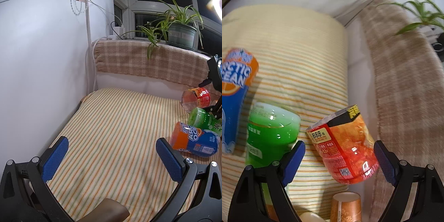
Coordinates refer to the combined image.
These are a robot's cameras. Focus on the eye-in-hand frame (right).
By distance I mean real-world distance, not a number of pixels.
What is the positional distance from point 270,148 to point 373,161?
124mm

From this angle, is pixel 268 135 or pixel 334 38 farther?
pixel 334 38

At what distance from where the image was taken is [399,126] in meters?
0.16

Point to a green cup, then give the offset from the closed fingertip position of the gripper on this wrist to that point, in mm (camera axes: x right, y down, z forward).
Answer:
[270,133], offset (-71, -18, -40)

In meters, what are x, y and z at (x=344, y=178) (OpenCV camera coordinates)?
(0.014, 0.089, 0.118)

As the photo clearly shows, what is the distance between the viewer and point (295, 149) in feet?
0.32

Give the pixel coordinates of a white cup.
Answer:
[309, 218]

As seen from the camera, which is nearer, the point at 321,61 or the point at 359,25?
the point at 321,61

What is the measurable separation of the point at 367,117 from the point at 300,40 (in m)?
0.23

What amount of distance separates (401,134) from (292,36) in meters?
0.30

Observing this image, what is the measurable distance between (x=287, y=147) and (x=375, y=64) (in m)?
0.25

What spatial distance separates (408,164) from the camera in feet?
0.20

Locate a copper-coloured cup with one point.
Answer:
(347, 207)

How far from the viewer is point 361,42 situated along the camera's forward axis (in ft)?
0.90

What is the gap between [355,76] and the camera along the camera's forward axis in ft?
0.91

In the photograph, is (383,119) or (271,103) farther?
(383,119)

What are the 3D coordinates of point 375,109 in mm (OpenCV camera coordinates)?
(91, -2, 211)

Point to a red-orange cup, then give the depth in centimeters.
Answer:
(345, 147), 11.8 centimeters

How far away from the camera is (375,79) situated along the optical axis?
0.22m

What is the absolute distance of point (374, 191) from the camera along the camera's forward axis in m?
0.16

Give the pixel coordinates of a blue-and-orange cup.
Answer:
(225, 95)

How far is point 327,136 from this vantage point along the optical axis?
0.398ft
